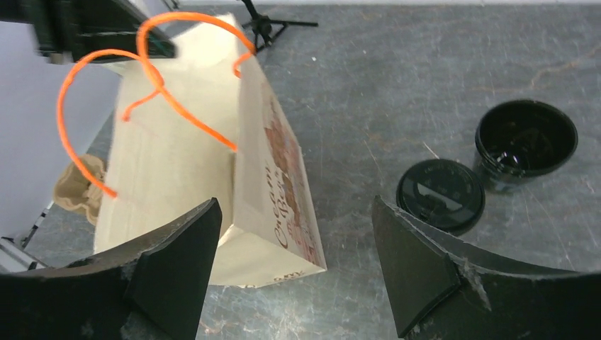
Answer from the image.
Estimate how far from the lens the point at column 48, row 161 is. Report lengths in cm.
~71.0 centimeters

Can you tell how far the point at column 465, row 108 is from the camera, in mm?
~464 millimeters

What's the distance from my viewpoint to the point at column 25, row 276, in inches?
~1.7 inches

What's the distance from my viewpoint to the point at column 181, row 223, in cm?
~11.0 centimeters

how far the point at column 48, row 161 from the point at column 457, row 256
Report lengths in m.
~0.891 meters

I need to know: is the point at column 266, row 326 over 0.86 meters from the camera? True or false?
False

